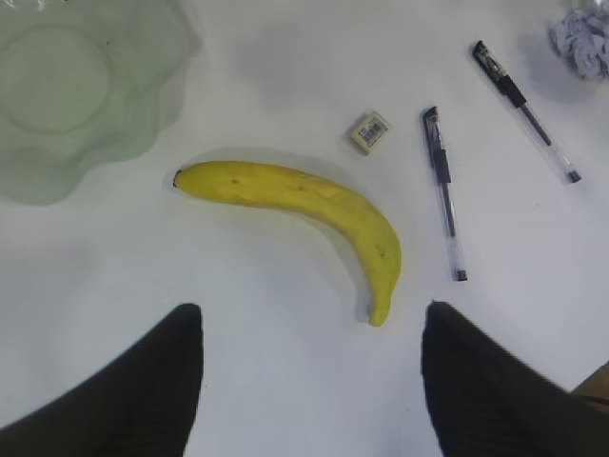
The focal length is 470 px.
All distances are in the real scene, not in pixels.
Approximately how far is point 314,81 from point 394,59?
7.4 cm

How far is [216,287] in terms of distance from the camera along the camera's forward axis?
365 mm

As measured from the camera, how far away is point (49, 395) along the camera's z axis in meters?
0.34

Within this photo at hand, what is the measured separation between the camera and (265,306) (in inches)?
14.51

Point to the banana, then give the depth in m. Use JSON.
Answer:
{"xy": [304, 205], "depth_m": 0.349}

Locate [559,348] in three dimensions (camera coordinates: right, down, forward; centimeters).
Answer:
(21.1, 11.4, 39.4)

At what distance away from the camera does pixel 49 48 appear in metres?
0.37

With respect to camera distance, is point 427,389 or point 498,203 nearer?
point 427,389

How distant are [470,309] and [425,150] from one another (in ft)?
0.45

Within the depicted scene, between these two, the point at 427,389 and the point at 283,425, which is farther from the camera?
the point at 283,425

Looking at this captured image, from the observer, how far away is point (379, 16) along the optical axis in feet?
1.35

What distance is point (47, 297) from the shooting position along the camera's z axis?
0.35 metres

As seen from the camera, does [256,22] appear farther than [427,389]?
Yes

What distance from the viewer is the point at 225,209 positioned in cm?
37.4

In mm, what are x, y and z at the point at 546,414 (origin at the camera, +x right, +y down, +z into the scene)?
(37, 31, 72)

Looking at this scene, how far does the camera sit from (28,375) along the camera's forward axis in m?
0.34

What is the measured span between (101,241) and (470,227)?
29.8 cm

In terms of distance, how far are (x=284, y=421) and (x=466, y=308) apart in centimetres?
17.2
